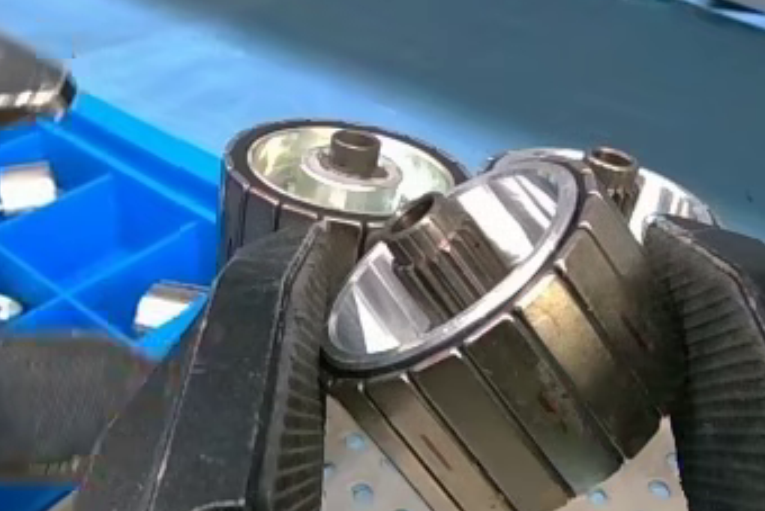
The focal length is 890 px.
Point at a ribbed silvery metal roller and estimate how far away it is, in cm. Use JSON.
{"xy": [502, 329], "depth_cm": 8.3}
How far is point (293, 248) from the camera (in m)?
0.092
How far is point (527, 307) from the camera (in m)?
0.083
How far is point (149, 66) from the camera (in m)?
0.520
